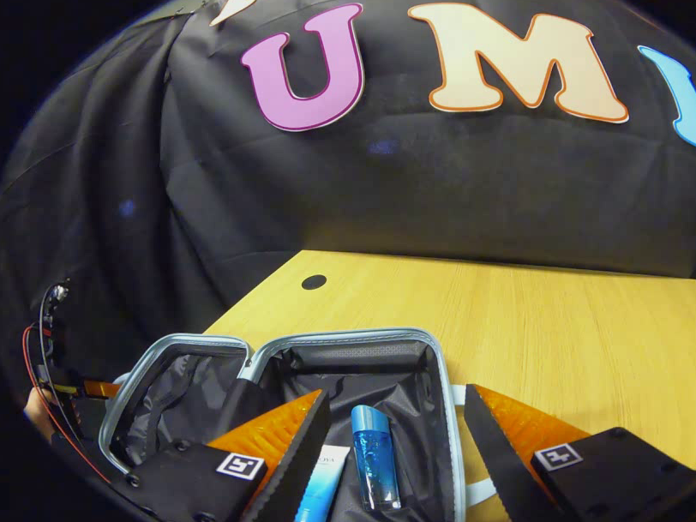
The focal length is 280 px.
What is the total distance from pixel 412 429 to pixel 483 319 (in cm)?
23.0

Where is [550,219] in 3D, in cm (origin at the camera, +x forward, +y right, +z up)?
(40.3, 36.7, 9.6)

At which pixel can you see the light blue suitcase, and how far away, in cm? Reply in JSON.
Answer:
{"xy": [342, 337], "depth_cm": 32.5}

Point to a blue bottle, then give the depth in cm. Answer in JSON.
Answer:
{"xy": [375, 459], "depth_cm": 20.4}

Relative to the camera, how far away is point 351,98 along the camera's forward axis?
1.371 feet

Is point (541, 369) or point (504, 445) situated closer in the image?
point (504, 445)

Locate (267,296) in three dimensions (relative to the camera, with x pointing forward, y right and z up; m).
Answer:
(0.586, -0.180, -0.085)

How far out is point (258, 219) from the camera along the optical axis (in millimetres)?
674

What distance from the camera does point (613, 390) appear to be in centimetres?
18.8

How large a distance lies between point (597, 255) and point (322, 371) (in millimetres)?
568

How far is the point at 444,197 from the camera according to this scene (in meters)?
0.474

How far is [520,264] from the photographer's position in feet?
1.601

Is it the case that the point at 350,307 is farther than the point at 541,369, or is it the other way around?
the point at 350,307

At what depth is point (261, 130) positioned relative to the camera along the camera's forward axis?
518 mm

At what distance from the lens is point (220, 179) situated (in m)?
0.640

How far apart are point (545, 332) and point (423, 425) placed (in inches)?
9.70

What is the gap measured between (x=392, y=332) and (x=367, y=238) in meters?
0.327

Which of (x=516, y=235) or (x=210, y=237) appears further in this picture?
(x=210, y=237)

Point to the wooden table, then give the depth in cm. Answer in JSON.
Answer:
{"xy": [549, 322], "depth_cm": 33.7}

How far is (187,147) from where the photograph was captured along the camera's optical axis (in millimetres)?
618
